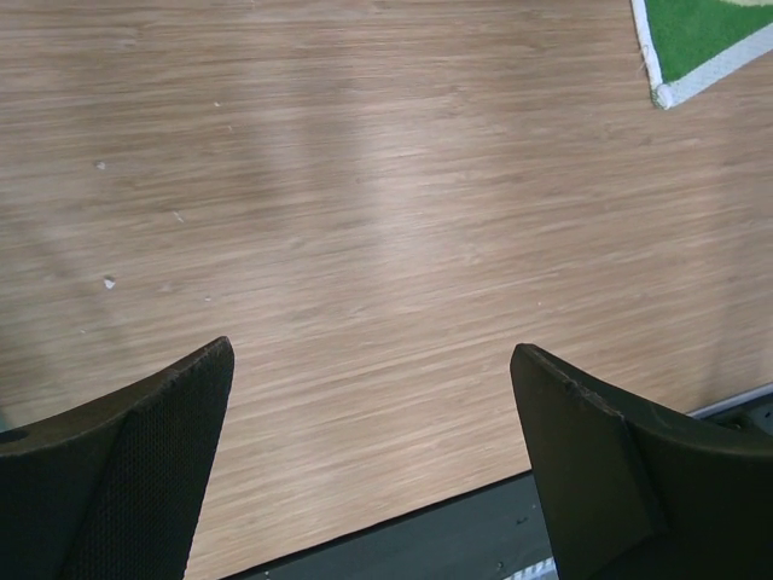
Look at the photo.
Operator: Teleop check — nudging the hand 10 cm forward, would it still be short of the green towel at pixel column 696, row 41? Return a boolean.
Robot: true
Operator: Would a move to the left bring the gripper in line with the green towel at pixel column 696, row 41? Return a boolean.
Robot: false
